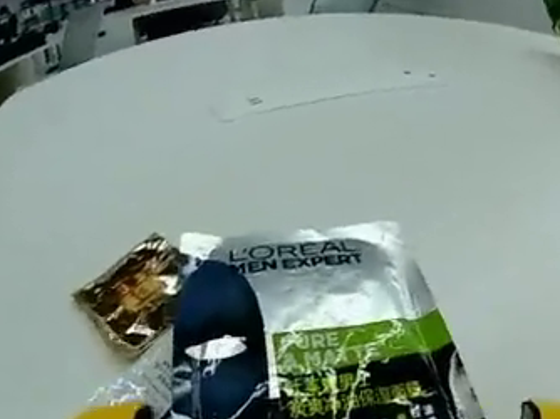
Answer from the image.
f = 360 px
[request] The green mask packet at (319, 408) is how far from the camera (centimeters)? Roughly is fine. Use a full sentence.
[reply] Seen from the camera, the green mask packet at (319, 408) lies at a depth of 11 centimetres.
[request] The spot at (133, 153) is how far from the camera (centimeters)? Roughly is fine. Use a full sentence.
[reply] Seen from the camera, the spot at (133, 153) lies at a depth of 30 centimetres.
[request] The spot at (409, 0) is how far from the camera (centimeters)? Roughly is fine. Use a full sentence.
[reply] Seen from the camera, the spot at (409, 0) lies at a depth of 271 centimetres.
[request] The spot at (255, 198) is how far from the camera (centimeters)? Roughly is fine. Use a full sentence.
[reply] Seen from the camera, the spot at (255, 198) lies at a depth of 22 centimetres.
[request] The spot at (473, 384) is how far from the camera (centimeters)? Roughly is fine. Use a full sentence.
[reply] Seen from the camera, the spot at (473, 384) lies at a depth of 12 centimetres.
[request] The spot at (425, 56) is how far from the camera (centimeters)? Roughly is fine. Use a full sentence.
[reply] Seen from the camera, the spot at (425, 56) lies at a depth of 50 centimetres.
